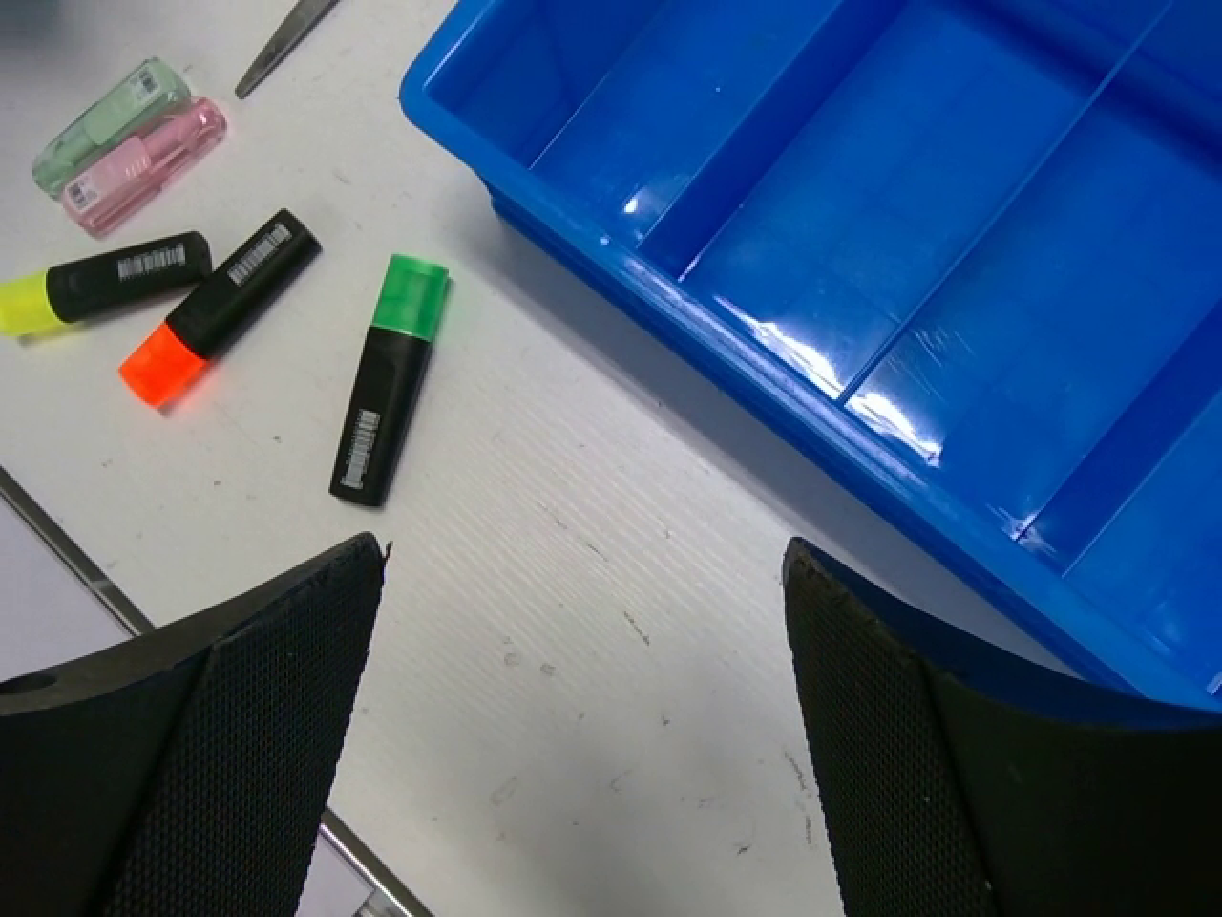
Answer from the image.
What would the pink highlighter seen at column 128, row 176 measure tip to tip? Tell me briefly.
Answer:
Roughly 3.3 inches at its longest.
